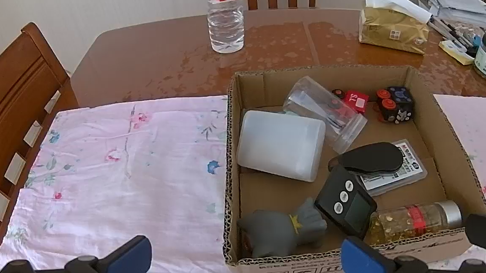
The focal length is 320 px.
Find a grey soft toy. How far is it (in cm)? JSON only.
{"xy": [274, 233], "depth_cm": 27.2}
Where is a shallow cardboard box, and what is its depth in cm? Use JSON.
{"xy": [451, 179], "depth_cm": 30.2}
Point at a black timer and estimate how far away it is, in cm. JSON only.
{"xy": [342, 198], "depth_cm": 29.1}
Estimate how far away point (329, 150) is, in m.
0.374
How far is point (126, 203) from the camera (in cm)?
35.9
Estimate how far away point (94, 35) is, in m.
1.313
